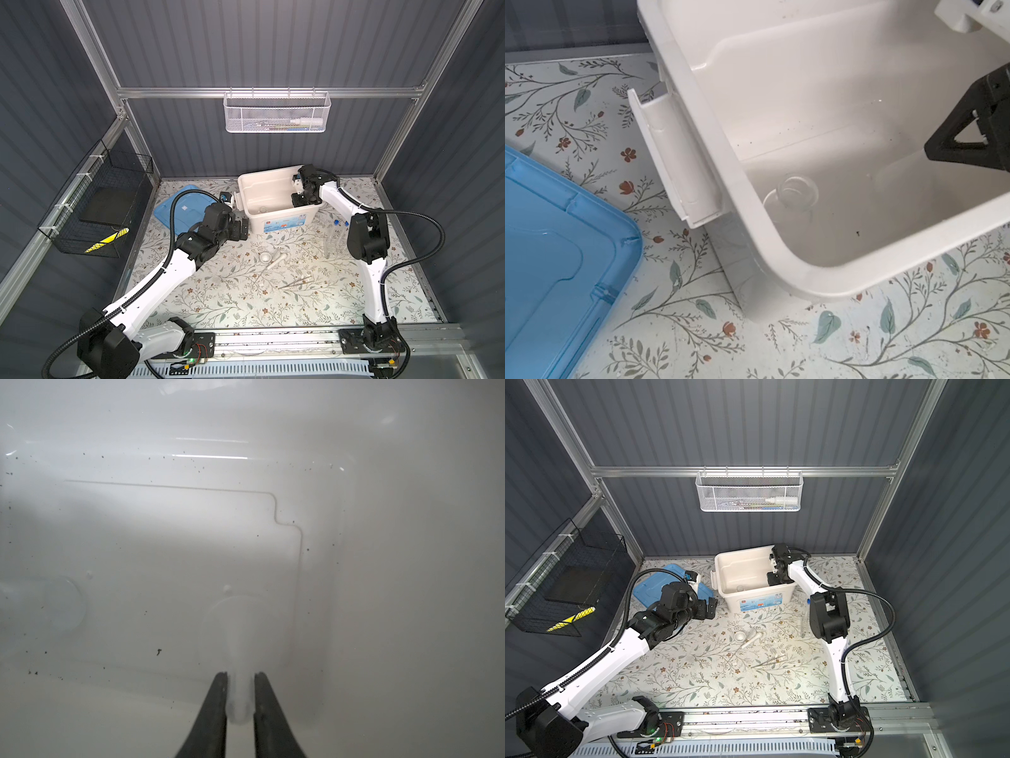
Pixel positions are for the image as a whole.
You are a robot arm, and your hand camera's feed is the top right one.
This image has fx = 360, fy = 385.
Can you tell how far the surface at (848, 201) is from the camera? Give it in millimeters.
407 mm
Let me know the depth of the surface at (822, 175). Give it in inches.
16.5 in
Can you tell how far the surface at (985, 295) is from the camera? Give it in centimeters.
38.0 cm
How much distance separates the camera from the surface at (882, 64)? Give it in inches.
16.5 in
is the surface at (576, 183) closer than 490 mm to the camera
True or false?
true
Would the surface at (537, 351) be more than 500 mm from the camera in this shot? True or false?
false
